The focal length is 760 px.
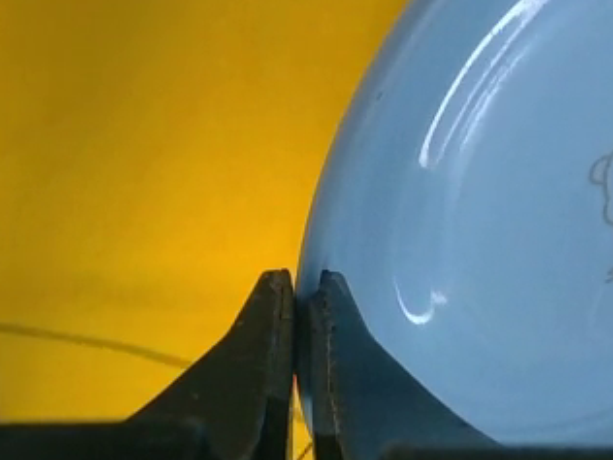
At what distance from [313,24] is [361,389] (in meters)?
0.262

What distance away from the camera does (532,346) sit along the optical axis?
8.03 inches

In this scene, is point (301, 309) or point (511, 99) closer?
point (301, 309)

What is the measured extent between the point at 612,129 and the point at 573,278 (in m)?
0.042

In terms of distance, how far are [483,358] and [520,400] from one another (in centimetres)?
2.1

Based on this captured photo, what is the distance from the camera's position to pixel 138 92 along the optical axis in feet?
1.041

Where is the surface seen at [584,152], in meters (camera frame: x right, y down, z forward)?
(0.064, -0.018, 0.175)

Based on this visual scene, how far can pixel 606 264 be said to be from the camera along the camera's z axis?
198 mm

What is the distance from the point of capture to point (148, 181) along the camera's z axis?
32.9 centimetres

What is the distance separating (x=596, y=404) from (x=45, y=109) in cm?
23.4

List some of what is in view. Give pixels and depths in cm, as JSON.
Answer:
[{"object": "mat", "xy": [59, 113], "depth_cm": 31.2}]

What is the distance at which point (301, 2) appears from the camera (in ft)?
1.061

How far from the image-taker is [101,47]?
309mm

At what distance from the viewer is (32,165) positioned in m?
0.316

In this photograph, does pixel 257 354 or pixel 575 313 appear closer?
pixel 257 354

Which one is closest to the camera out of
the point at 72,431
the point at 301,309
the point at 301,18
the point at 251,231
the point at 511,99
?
the point at 72,431

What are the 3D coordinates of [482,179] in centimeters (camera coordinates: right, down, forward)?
(3.9, -1.1, 16.9)

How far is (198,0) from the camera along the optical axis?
31.2 centimetres
